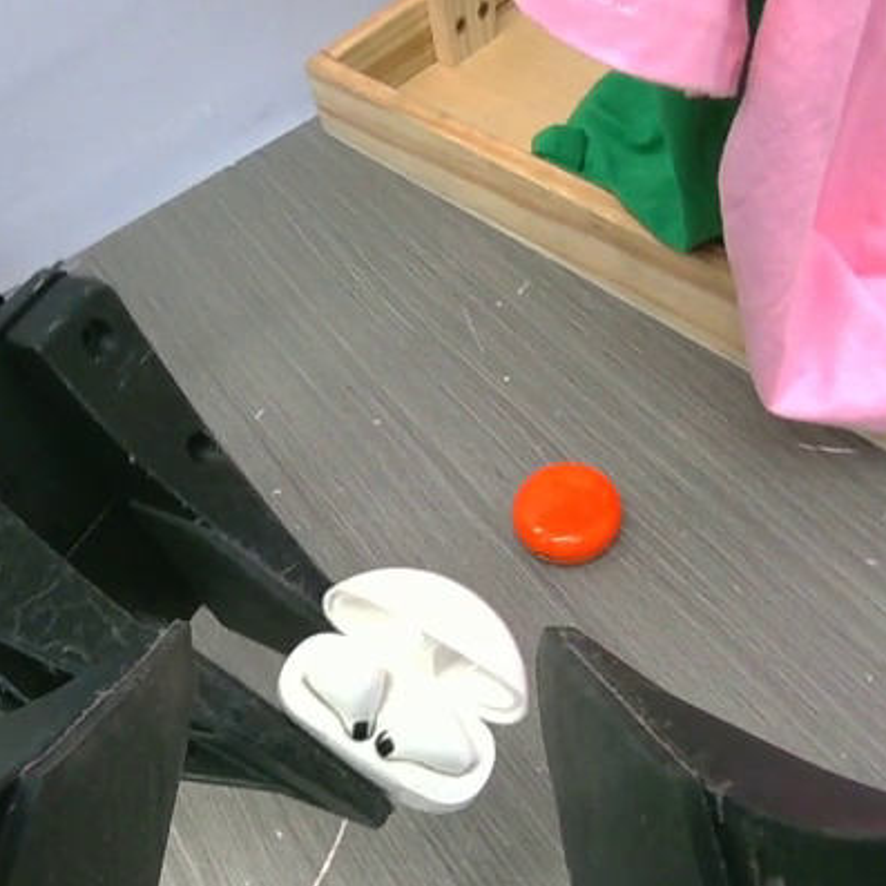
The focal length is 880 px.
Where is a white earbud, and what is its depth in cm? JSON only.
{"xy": [347, 679], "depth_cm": 17.8}
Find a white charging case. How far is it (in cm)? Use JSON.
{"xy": [445, 650], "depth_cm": 17.5}
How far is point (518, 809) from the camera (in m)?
0.35
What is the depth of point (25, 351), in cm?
17.0
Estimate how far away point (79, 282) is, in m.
0.17
